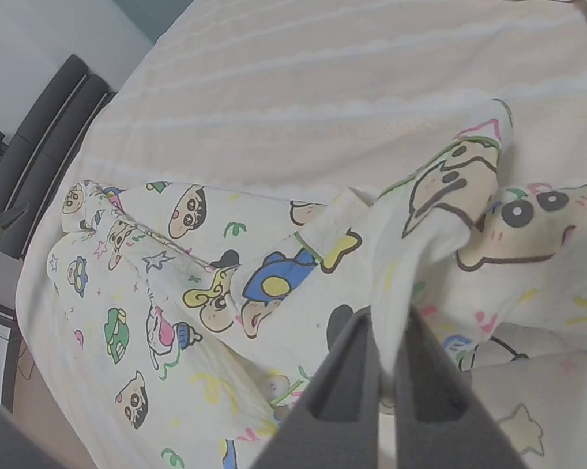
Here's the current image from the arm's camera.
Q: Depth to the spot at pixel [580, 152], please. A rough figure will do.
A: 0.10 m
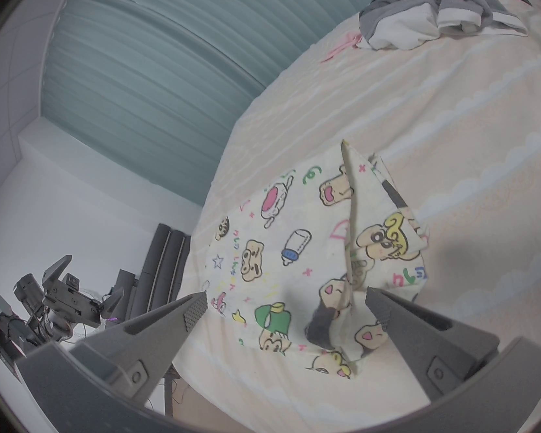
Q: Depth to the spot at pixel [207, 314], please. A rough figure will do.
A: 0.29 m
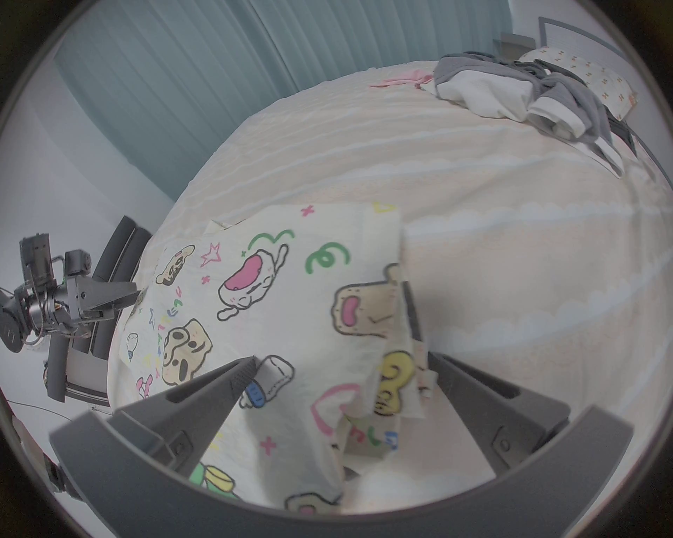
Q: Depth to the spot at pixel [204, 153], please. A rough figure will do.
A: 1.18 m
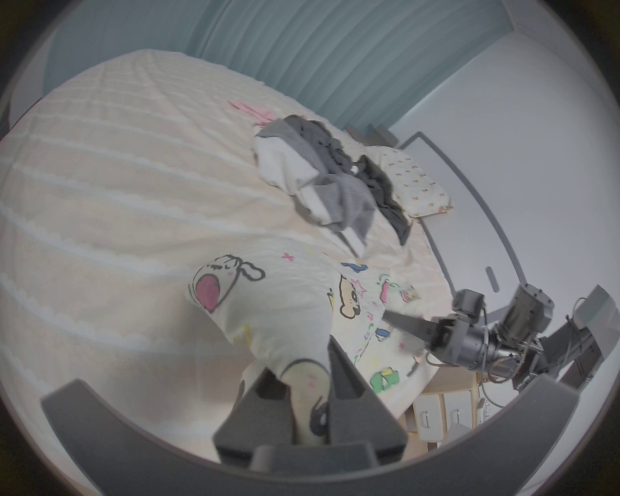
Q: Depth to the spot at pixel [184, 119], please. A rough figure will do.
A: 0.24 m
